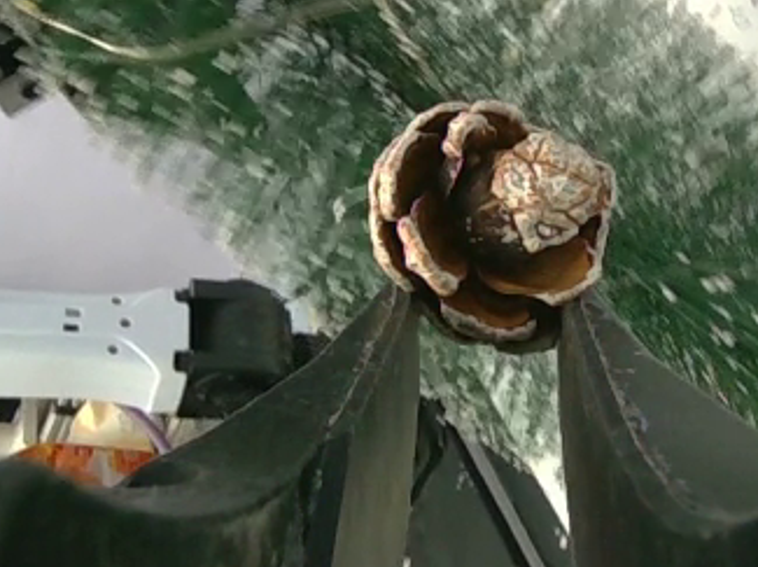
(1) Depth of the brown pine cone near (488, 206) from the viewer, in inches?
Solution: Somewhere near 5.0 inches.
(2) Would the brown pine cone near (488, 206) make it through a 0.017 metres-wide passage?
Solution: No
